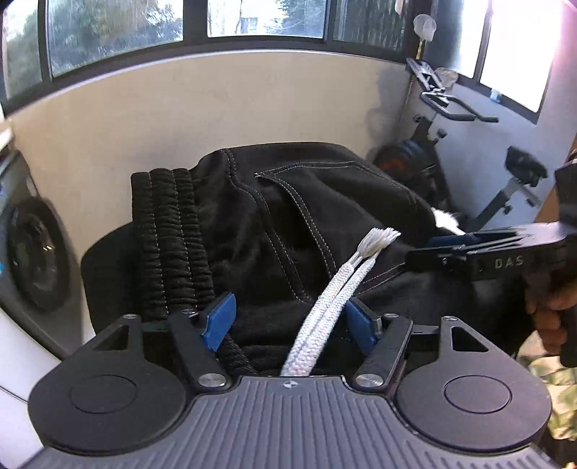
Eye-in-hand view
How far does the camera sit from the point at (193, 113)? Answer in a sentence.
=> The distance between the lens and the point at (193, 113) is 106.8cm.
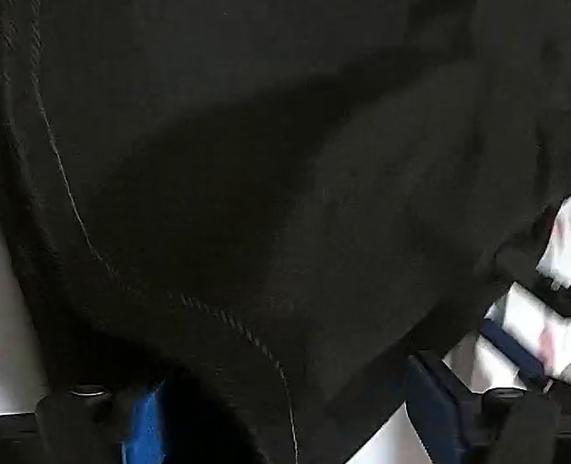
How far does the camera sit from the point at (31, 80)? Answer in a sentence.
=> The distance between the lens and the point at (31, 80) is 14.6cm.
